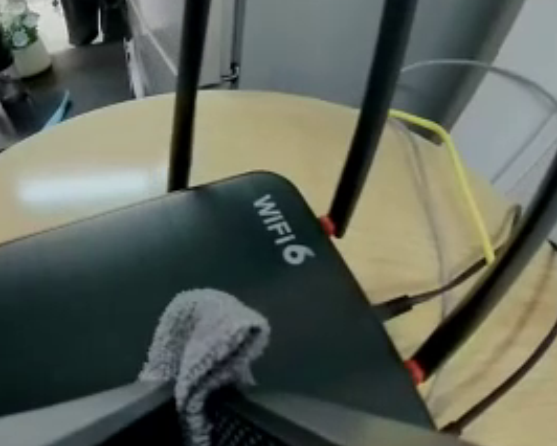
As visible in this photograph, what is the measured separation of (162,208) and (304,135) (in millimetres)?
154

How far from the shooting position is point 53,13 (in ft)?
5.57

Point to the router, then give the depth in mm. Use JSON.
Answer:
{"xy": [103, 294], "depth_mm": 114}

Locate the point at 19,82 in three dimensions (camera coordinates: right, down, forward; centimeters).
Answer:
(-55.4, -32.8, 51.7)

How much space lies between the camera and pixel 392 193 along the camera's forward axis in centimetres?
24.1

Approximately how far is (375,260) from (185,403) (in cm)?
15.1

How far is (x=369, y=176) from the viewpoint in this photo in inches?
9.69

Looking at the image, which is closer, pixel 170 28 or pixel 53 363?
pixel 53 363

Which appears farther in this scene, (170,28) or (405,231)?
(170,28)

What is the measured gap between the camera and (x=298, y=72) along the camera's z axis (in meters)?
0.39

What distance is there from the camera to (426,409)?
0.392 ft

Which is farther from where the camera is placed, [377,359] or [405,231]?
[405,231]

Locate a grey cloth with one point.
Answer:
(206,336)

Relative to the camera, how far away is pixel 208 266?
13.3 cm

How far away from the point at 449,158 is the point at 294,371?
245 mm

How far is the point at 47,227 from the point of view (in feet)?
0.55

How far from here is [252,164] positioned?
231mm

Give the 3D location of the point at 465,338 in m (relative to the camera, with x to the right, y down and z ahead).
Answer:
(0.072, 0.042, 0.114)

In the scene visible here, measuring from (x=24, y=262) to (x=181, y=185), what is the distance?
89 millimetres
